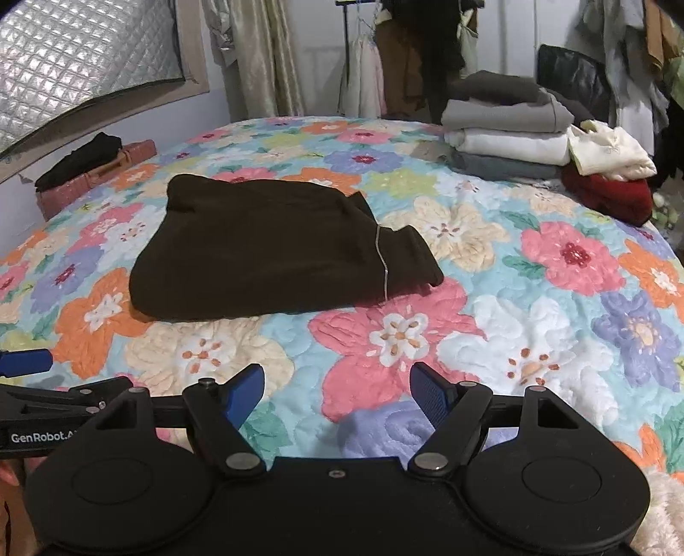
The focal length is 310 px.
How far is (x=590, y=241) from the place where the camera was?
346 mm

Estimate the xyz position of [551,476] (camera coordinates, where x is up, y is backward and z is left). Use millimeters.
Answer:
(-35, -45, -43)

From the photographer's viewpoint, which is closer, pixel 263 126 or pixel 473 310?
pixel 473 310

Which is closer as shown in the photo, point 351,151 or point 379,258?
point 379,258

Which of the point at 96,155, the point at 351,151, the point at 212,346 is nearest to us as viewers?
the point at 212,346

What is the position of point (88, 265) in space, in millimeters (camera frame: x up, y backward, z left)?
(52, -390, 386)

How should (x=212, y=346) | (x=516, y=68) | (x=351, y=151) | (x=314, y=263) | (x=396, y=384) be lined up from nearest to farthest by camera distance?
(x=396, y=384) < (x=212, y=346) < (x=314, y=263) < (x=351, y=151) < (x=516, y=68)

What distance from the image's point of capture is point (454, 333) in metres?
0.26

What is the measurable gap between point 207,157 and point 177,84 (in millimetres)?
838

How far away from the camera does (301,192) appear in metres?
0.39

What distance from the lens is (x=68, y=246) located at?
449mm

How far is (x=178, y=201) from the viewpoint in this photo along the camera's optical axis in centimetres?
35.0

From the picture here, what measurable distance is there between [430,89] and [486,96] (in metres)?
0.57

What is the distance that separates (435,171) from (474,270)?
0.29 m

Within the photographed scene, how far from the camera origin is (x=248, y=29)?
1.04 m

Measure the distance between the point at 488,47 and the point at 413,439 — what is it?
1.59 meters

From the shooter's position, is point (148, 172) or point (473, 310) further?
point (148, 172)

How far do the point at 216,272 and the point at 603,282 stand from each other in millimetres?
437

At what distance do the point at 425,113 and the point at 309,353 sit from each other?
1.21 meters

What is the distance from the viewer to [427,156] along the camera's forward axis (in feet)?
1.97

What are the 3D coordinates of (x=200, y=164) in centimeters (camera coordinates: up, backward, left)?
(32.1, -67.2, 32.4)

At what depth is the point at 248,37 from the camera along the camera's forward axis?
1068mm

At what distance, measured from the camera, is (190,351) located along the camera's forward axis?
0.27m
